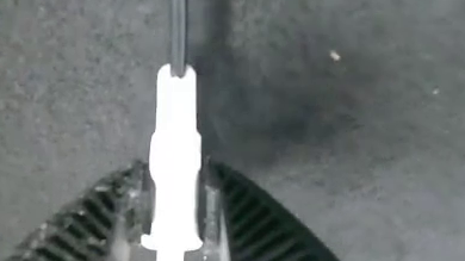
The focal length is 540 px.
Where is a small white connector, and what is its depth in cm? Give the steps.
Position in the image: (177, 140)
Edge pixels: (150, 170), (198, 170)
Size in the image = 198 - 150 = 48 px
True size ~ 1.1 cm
Distance = focal length * true size / size in the image = 540 * 1.1 / 48 = 12.4 cm
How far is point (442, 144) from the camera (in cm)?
13.1
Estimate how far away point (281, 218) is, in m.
0.11
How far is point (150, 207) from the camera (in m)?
0.12
